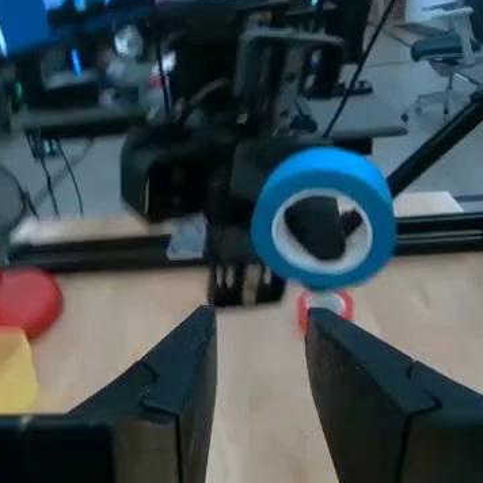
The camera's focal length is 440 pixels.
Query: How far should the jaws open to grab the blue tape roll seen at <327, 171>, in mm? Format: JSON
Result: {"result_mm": 58}
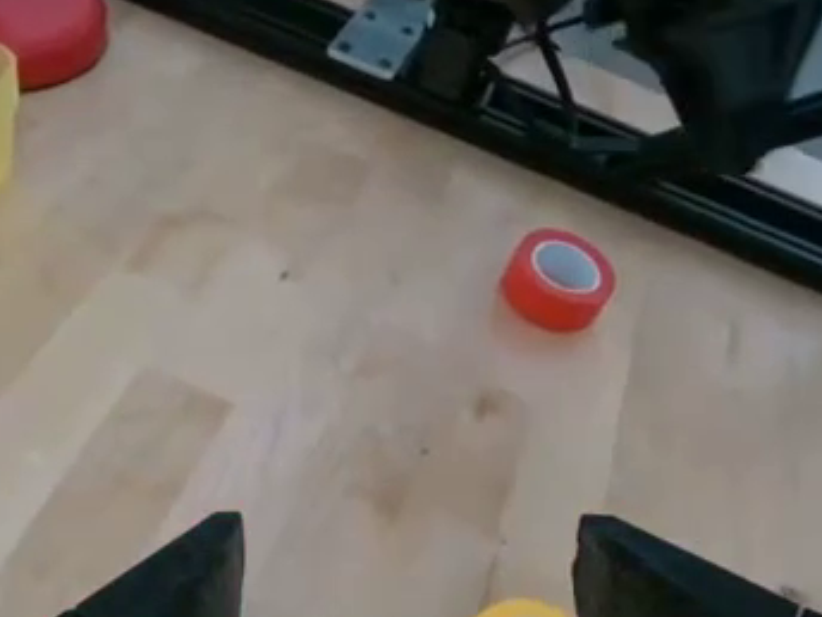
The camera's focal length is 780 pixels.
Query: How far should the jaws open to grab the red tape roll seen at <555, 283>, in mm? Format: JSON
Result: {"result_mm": 60}
